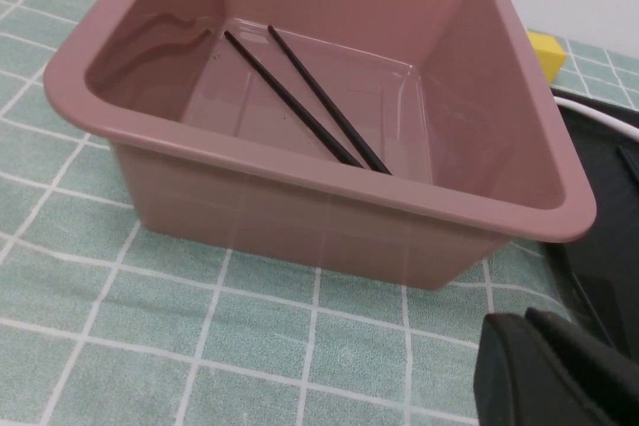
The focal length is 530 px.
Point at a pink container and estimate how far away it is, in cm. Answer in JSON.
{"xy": [312, 195], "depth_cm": 21.0}
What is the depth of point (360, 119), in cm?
38.8
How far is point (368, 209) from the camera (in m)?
0.213
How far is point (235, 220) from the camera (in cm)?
24.0
